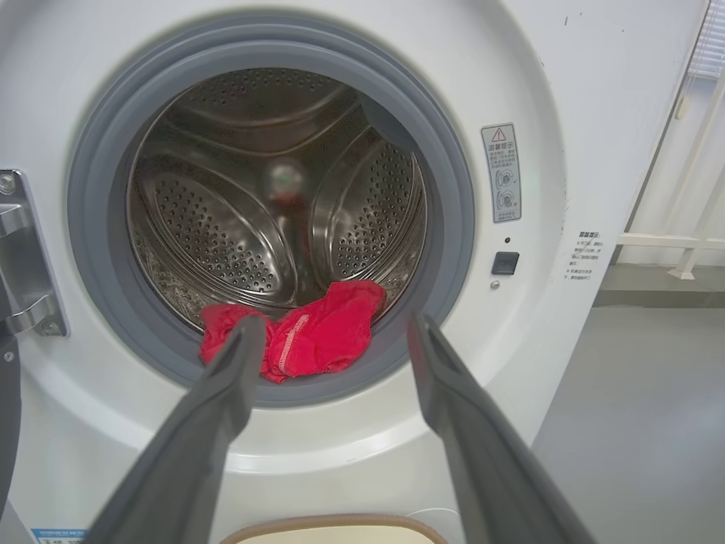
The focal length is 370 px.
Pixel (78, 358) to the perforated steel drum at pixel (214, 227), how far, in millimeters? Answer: approx. 376 mm
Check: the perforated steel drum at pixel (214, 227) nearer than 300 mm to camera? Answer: nope
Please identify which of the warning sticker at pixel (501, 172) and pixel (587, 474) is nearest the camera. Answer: the warning sticker at pixel (501, 172)
